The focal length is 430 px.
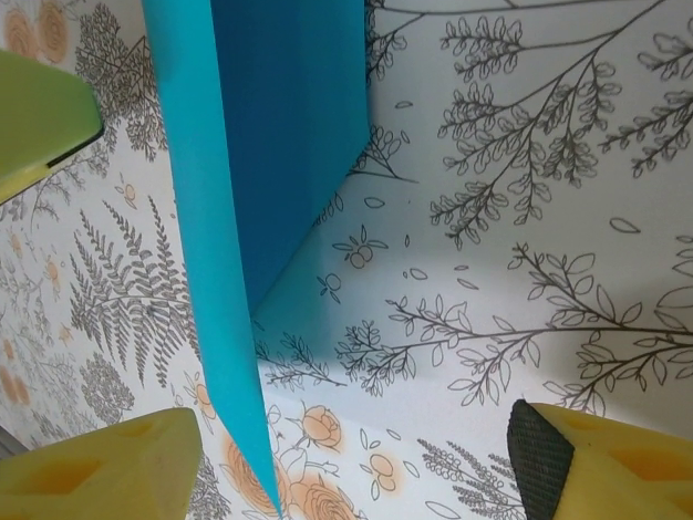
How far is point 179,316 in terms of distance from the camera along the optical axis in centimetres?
19.9

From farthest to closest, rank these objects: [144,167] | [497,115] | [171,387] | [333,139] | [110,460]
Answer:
[171,387] > [144,167] > [333,139] > [497,115] > [110,460]

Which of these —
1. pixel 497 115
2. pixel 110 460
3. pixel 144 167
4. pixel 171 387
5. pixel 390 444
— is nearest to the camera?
pixel 110 460

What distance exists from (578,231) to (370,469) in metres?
0.10

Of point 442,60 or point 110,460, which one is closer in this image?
point 110,460

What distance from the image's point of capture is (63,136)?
0.12 m

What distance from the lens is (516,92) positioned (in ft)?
0.31

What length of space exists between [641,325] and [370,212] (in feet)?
0.23

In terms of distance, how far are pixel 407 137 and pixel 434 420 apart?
82 mm

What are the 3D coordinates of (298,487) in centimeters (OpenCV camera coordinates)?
(-2.0, 9.3, 17.5)

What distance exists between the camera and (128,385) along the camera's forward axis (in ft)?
0.82

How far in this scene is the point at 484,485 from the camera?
123mm

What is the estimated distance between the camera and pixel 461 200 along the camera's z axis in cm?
10.8

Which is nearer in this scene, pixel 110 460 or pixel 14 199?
pixel 110 460

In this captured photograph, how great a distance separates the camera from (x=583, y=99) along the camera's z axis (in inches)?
3.43

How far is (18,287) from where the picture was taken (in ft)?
1.08

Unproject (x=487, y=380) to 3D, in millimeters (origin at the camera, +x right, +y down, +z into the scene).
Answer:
(38, 32, 114)

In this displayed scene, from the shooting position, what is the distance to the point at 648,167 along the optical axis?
8.3 cm

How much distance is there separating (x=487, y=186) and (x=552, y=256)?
2.2cm

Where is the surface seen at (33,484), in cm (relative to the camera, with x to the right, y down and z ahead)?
(-4.7, 3.4, 6.5)

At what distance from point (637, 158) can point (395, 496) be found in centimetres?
12.3

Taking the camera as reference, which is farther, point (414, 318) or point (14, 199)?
point (14, 199)

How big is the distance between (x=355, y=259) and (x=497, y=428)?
6.2 centimetres
